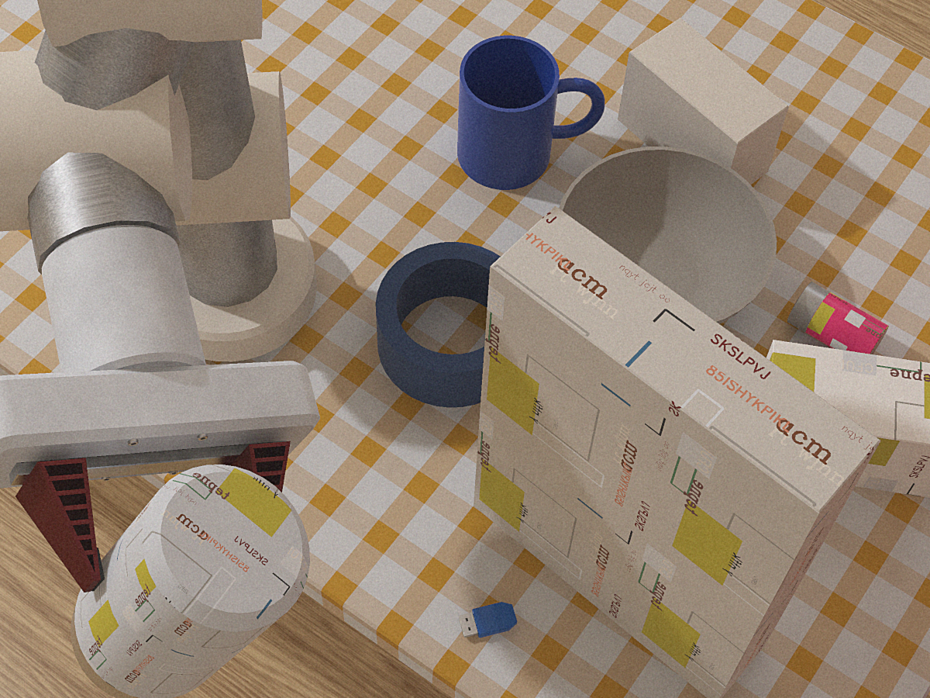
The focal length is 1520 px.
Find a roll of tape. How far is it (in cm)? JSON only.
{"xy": [415, 289], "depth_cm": 105.6}
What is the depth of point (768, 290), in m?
1.09
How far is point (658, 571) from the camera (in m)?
0.86
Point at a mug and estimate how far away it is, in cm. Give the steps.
Location: (514, 133)
Endpoints: (458, 157), (557, 64)
Size in pixels = √((557 - 458)² + (157 - 64)²) = 136 px
Real size ≈ 10.2 cm
Depth = focal length × real size / size in pixels = 1520 × 10.2 / 136 = 114.0 cm
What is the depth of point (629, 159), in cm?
108.7
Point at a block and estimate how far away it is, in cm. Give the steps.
Location: (700, 101)
Endpoints: (629, 53), (769, 167)
Size in pixels = √((769 - 629)² + (167 - 53)²) = 181 px
Real size ≈ 13.6 cm
Depth = focal length × real size / size in pixels = 1520 × 13.6 / 181 = 114.2 cm
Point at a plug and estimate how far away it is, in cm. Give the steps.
Location: (488, 620)
Endpoints: (461, 627), (515, 613)
Size in pixels = √((515 - 461)² + (627 - 613)²) = 56 px
Real size ≈ 3.5 cm
Depth = focal length × real size / size in pixels = 1520 × 3.5 / 56 = 95.0 cm
